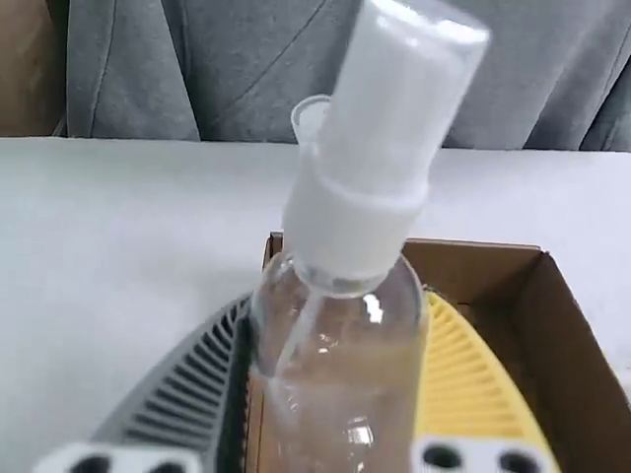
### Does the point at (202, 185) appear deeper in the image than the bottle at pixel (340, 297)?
Yep

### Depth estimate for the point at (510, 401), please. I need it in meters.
0.084 m

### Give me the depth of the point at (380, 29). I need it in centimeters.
6.5 cm

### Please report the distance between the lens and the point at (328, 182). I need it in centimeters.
7.8 cm

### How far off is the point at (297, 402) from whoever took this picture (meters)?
0.106 m

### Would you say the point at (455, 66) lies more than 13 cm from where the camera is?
Nope

